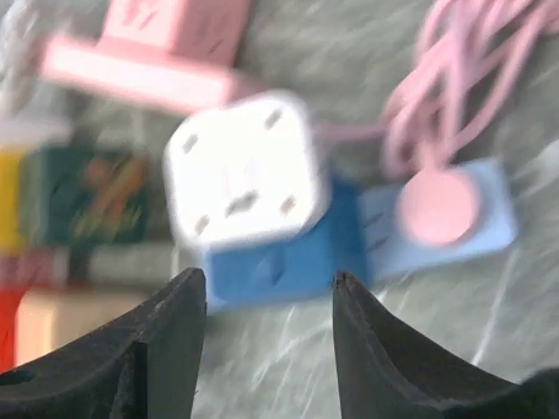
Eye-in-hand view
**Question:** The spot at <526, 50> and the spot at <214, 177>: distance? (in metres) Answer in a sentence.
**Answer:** The vector from the spot at <526, 50> to the spot at <214, 177> has a length of 0.164 m.

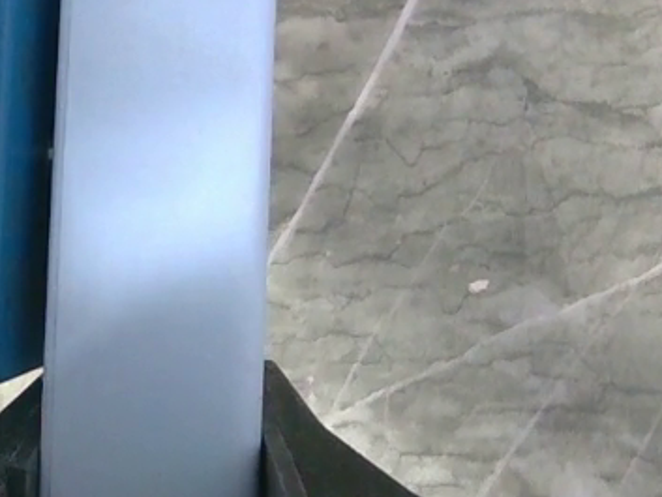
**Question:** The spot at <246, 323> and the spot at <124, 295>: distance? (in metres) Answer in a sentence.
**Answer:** The vector from the spot at <246, 323> to the spot at <124, 295> has a length of 0.015 m.

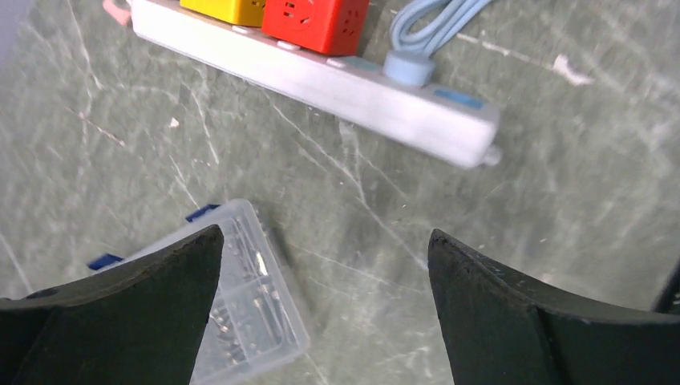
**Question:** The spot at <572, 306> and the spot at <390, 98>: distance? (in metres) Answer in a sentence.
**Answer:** The vector from the spot at <572, 306> to the spot at <390, 98> has a length of 0.168 m.

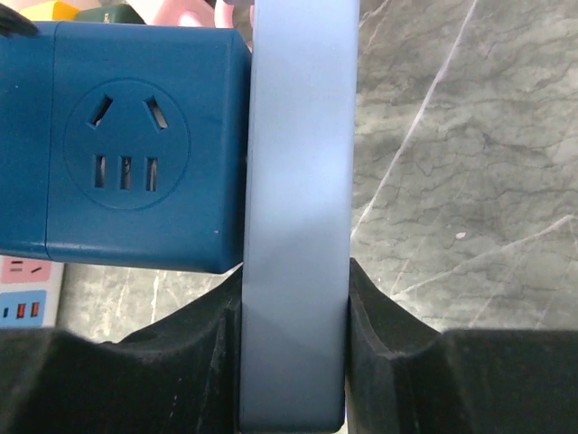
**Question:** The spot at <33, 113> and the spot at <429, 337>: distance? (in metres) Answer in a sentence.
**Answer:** The vector from the spot at <33, 113> to the spot at <429, 337> has a length of 0.104 m.

